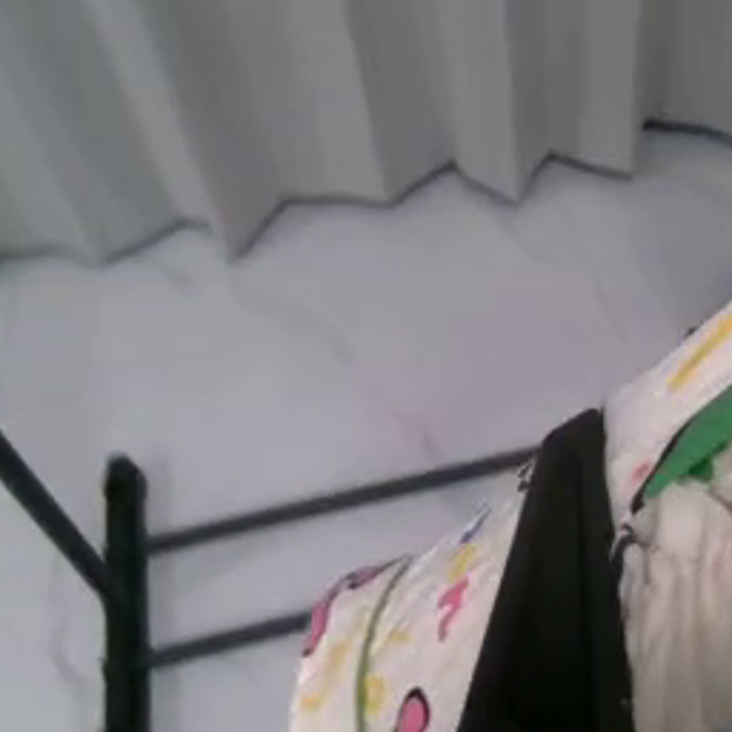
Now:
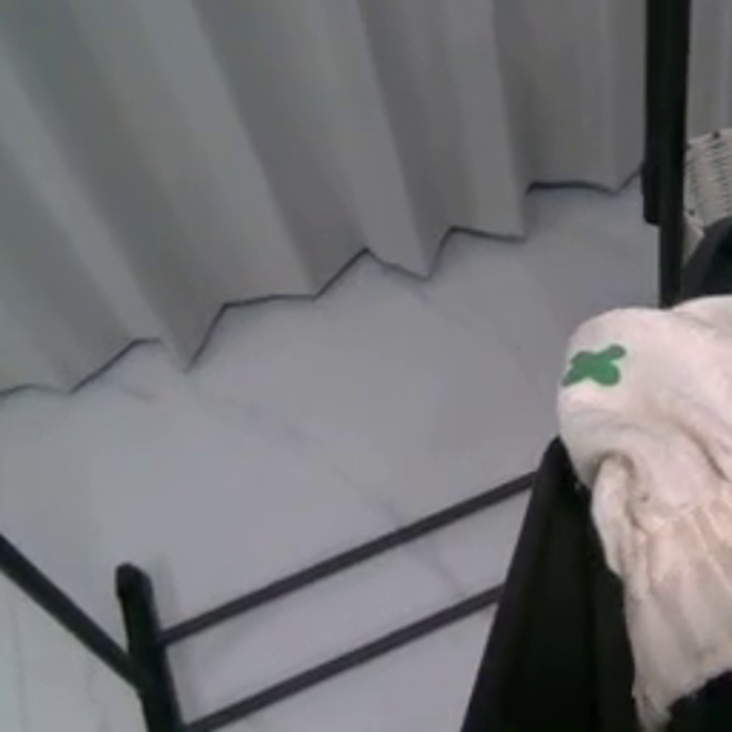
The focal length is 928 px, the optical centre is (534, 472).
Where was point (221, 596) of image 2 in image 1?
[222, 509]
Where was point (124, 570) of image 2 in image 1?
[118, 464]
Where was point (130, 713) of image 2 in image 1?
[91, 624]
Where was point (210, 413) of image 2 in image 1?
[248, 311]
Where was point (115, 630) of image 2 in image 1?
[92, 529]
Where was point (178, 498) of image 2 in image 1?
[195, 397]
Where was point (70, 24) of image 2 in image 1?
out of view
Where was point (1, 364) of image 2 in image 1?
[31, 220]
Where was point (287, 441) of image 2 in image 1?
[327, 355]
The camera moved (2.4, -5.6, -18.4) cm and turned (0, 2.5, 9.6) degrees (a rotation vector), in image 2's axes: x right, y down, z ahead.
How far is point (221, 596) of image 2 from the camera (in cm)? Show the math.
Match in image 1: (222, 509)
Lens distortion: small
With the camera's turn undone = (222, 509) rotated by (0, -2.5, -9.6) degrees = (187, 565)
Disparity in x = 187 - 221 = -34 px
Pixels from centre = 187 - 534 = -347 px
Depth = (focal length · move right - pixels from centre · move ahead) / disparity = (928 · 2.4 - (-347) · (-18.4)) / (-34) = (2227.2 - 6384.8) / (-34) = -4157.6 / (-34) = 122.3 cm
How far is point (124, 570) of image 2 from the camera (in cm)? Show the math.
Match in image 1: (118, 464)
Lens distortion: small
With the camera's turn undone = (118, 464) rotated by (0, -2.5, -9.6) degrees = (73, 538)
Disparity in x = 73 - 124 = -51 px
Pixels from centre = 73 - 534 = -461 px
Depth = (focal length · move right - pixels from centre · move ahead) / disparity = (928 · 2.4 - (-461) · (-18.4)) / (-51) = (2227.2 - 8482.4) / (-51) = -6255.2 / (-51) = 122.7 cm
